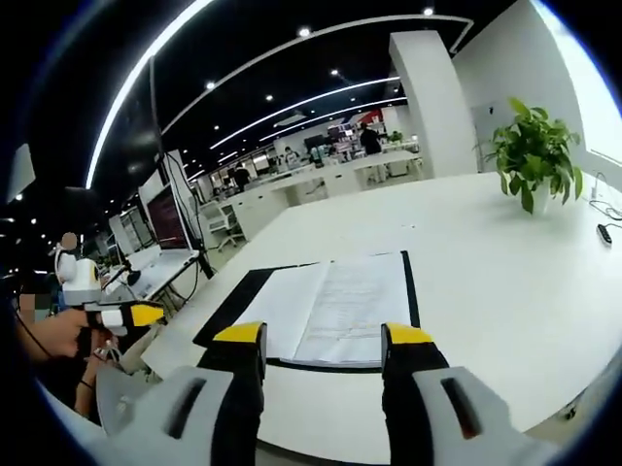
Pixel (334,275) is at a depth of 473 millimeters.
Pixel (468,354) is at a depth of 196 millimeters.
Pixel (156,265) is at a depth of 614 millimeters.
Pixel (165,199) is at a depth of 537 millimeters.
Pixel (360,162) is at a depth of 2729 millimeters.
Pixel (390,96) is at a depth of 4911 millimeters.
